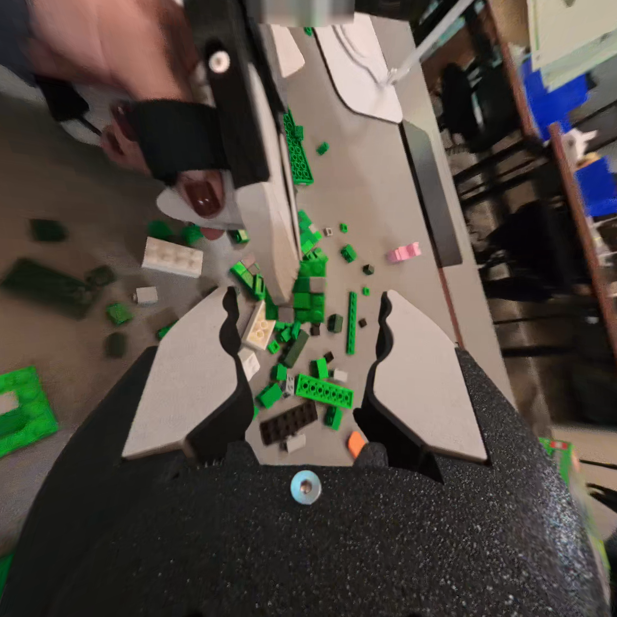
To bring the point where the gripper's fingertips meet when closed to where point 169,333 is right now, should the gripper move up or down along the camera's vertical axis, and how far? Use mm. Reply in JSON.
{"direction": "down", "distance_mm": 19}

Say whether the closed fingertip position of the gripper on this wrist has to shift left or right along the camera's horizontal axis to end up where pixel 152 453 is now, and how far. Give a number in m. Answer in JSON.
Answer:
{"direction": "left", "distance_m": 0.035}

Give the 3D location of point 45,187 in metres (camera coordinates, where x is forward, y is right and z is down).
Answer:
(0.136, -0.138, -0.064)

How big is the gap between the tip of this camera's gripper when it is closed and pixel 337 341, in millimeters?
115

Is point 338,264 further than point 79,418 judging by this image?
Yes

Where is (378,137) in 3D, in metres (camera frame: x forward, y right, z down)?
(0.369, 0.099, -0.244)

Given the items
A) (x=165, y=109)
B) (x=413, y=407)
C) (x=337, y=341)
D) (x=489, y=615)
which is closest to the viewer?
(x=489, y=615)

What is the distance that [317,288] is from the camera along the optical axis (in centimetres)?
13.1

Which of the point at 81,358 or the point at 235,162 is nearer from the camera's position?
the point at 235,162

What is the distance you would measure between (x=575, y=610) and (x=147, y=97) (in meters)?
0.16

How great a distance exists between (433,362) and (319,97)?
340mm

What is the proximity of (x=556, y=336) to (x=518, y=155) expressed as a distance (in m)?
2.10

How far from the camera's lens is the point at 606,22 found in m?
0.22

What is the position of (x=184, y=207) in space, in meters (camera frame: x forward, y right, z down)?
(0.120, -0.058, -0.047)

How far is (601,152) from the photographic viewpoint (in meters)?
2.45

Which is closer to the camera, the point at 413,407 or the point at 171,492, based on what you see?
the point at 171,492

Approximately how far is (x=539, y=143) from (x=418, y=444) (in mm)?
1850

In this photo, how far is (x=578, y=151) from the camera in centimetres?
129.8

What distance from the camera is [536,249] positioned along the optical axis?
1327mm

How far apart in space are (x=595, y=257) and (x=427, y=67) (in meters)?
2.17

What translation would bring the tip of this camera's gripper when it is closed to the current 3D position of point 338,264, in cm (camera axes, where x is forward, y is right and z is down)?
(12.4, 3.1, -3.5)

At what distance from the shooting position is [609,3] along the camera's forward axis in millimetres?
218

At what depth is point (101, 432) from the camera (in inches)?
2.44

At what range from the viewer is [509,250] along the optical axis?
1.37 meters

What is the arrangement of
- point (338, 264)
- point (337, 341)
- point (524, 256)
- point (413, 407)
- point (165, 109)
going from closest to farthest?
1. point (413, 407)
2. point (165, 109)
3. point (337, 341)
4. point (338, 264)
5. point (524, 256)

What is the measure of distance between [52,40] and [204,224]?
0.248 feet

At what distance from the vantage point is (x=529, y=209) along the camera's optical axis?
155.0 centimetres
